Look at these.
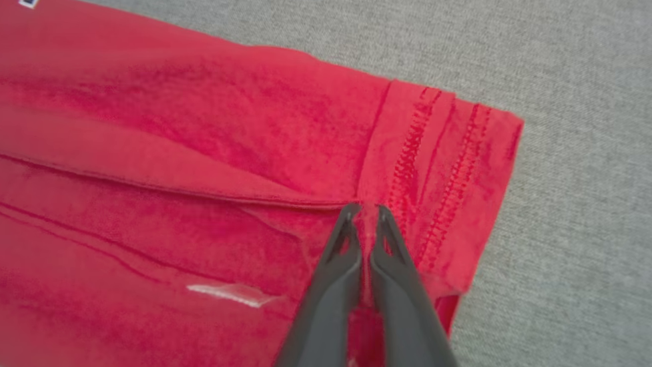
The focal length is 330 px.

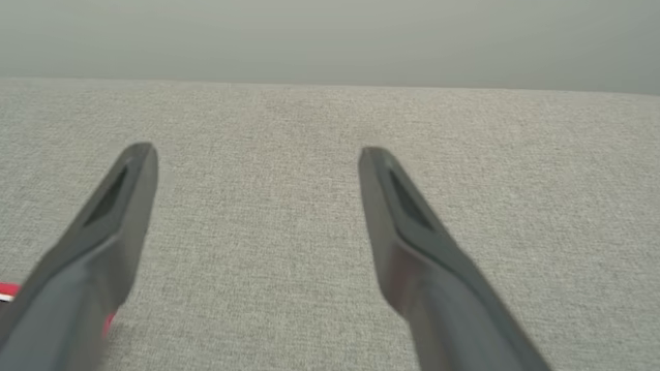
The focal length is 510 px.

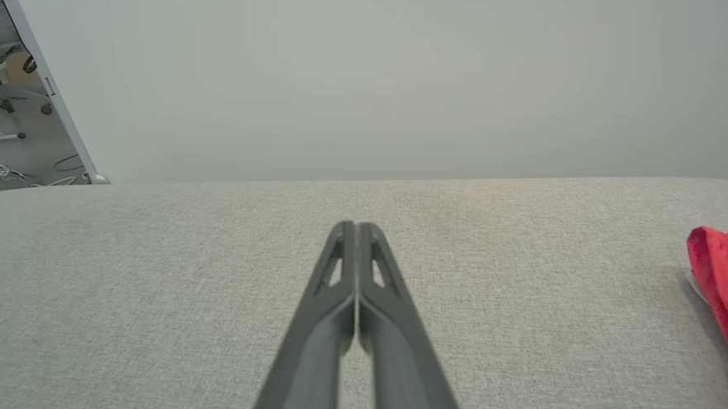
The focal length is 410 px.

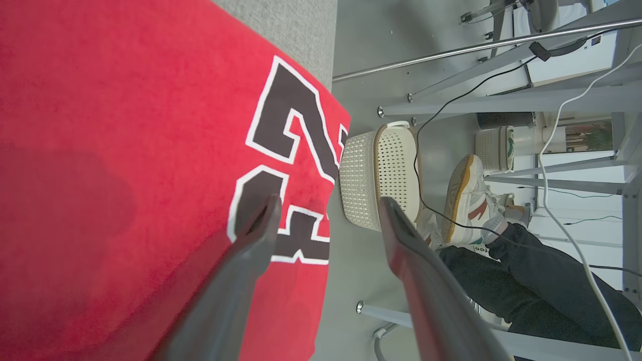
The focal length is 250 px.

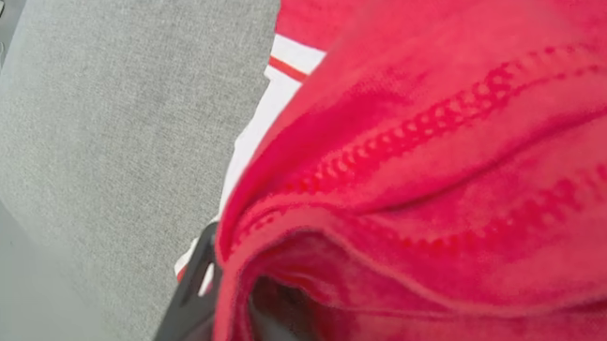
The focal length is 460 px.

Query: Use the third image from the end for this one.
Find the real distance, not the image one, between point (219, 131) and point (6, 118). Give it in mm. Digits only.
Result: 2409
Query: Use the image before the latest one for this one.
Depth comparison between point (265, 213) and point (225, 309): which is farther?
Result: point (265, 213)
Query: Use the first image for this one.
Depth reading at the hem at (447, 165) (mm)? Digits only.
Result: 112
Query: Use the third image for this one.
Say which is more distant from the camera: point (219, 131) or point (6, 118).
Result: point (6, 118)
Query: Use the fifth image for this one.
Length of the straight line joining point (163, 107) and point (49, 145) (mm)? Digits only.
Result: 129
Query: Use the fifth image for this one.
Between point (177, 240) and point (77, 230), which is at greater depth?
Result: point (77, 230)
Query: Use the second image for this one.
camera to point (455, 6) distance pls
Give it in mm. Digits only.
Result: 595
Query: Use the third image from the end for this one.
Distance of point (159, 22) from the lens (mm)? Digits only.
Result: 634
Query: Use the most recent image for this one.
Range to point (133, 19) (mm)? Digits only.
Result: 259
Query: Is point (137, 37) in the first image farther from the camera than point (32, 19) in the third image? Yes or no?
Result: no
